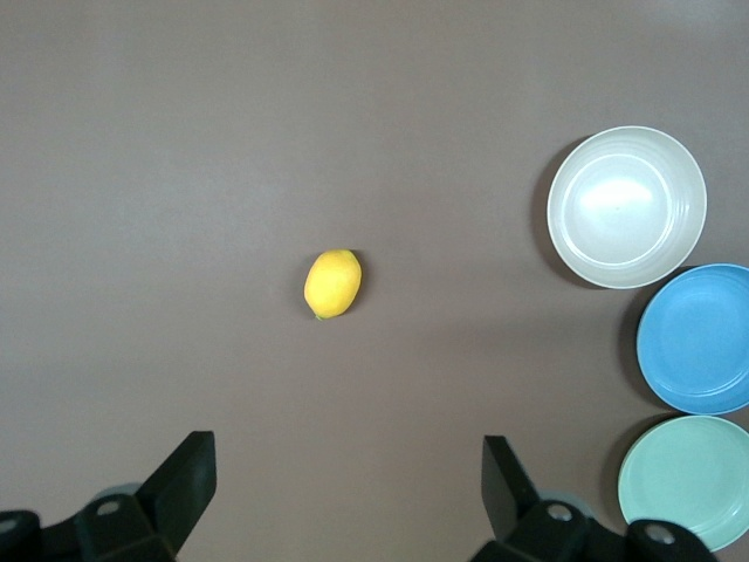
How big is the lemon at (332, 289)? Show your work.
Actual size ≈ 8.0 cm
Edge pixels: (332, 249), (332, 316)
Apparent size = 316 − 249 = 67 px
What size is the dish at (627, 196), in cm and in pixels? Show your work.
Actual size ≈ 19.7 cm
Edge pixels: (626, 127), (626, 287)
Apparent size = 287 − 127 = 160 px
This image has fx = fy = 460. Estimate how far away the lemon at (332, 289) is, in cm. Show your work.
Distance from the camera = focal length × actual size / apparent size = 460 × 8.0 / 67 = 54.9 cm
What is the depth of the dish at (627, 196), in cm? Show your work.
Distance from the camera = focal length × actual size / apparent size = 460 × 19.7 / 160 = 56.6 cm
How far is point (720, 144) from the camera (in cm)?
56.9
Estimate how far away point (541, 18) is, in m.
0.550
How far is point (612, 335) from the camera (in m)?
0.597
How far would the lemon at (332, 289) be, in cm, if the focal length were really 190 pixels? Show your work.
Distance from the camera = focal length × actual size / apparent size = 190 × 8.0 / 67 = 22.7 cm
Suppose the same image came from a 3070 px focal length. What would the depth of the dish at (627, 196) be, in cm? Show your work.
Distance from the camera = focal length × actual size / apparent size = 3070 × 19.7 / 160 = 378.0 cm
